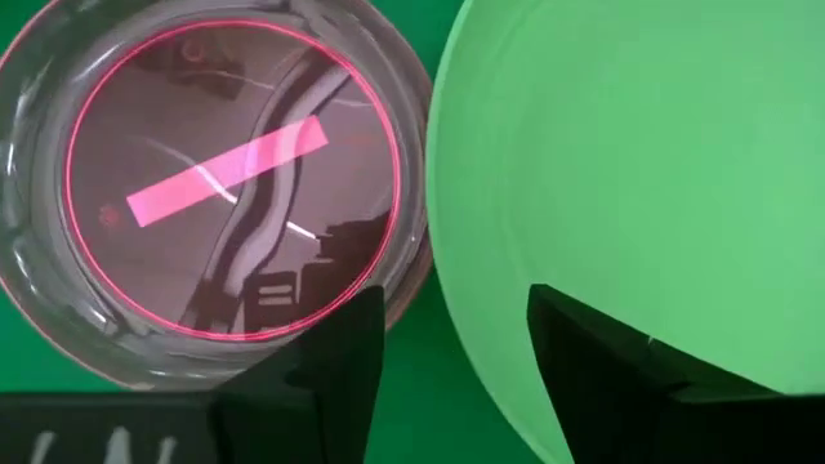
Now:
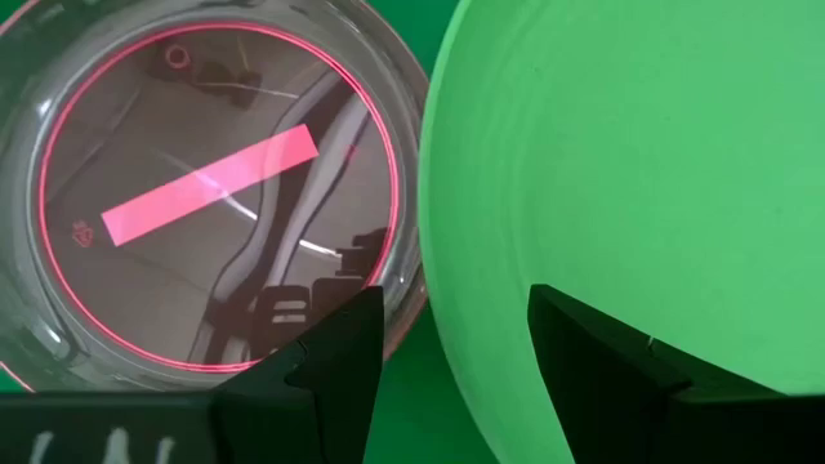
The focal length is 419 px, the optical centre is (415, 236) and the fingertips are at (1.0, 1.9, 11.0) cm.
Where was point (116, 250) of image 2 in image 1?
[140, 232]
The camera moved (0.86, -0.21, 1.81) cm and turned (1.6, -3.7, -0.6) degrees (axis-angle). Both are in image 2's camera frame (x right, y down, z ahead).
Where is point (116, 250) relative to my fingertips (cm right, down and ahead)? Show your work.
Match in image 1: (140, 232)
Lens distortion: small
Without the rotation = (140, 232) rotated by (-1.6, 3.7, 0.6) degrees = (177, 241)
Disparity in x = 177 - 116 = 61 px
Pixels from centre = 177 - 415 = -238 px
Depth = (focal length × move right - pixels from centre × move ahead) / disparity = (419 × 0.86 - (-238) × 1.81) / 61 = (360.34 - (-430.78)) / 61 = 791.12 / 61 = 13.0 cm
Right of the camera = (x - centre x) × depth / focal length = (116 - 415) × 13.0 / 419 = -9.3 cm
Down from the camera = (y - centre y) × depth / focal length = (250 - 236) × 13.0 / 419 = 0.4 cm
Offset = (right, down, depth) - fingertips = (-9.3, 0.4, 13.0) - (1.0, 1.9, 11.0) = (-10.3, -1.5, 2.0) cm
Would the fingertips close on that exact spot? no
